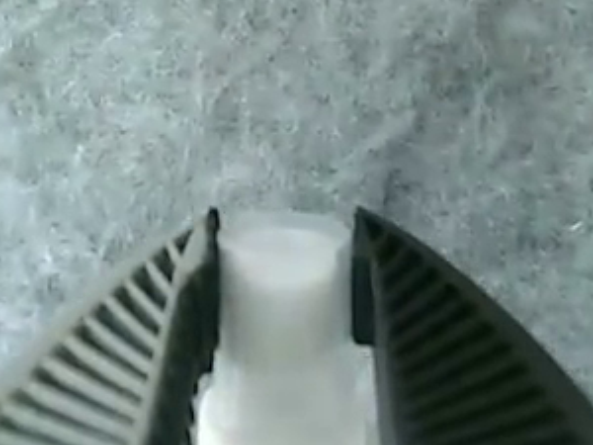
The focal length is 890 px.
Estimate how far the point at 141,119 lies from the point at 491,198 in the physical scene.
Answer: 8.1 cm
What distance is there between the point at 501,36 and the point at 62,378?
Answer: 13.0 cm
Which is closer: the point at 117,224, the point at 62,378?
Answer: The point at 62,378
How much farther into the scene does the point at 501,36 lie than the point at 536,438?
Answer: 10.3 cm
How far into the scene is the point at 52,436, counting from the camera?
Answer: 9.3 cm
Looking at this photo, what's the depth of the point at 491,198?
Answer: 19.2 cm
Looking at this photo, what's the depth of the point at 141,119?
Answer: 20.4 cm
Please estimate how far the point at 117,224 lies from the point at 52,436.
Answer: 11.2 cm
